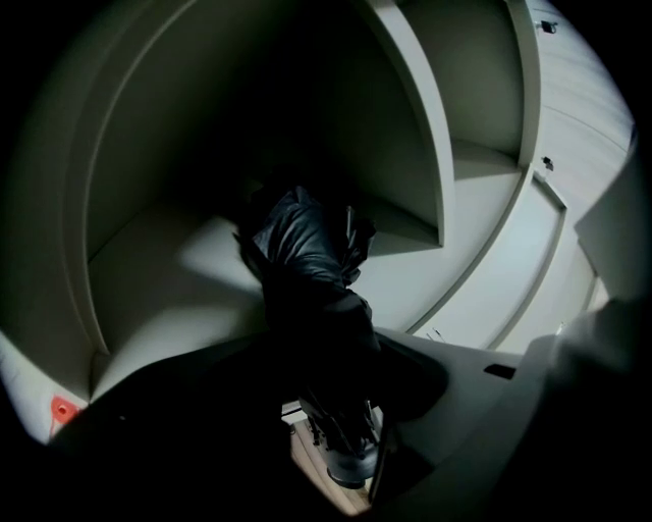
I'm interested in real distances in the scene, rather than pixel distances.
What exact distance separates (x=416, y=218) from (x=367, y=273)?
0.121m

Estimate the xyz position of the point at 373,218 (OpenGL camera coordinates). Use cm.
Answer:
(9.1, 7.6, -27.9)

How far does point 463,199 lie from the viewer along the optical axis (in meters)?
0.188

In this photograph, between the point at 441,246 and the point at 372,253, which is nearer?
the point at 441,246

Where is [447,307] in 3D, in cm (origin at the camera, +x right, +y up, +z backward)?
(15.4, -6.2, -15.9)

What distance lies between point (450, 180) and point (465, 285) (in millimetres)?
129

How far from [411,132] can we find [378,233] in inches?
7.13

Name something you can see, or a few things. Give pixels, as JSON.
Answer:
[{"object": "umbrella", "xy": [305, 245]}]

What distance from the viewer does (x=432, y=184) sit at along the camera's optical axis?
12.5cm

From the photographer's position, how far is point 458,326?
0.148 m

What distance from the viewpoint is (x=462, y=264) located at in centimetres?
16.4

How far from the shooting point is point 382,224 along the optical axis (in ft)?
0.862

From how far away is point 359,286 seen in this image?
0.249 m

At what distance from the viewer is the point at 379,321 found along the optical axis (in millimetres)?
204

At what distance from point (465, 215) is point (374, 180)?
15.3cm

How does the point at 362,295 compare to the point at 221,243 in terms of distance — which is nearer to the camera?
the point at 221,243

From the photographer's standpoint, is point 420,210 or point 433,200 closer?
point 433,200

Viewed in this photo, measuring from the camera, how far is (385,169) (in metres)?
0.175
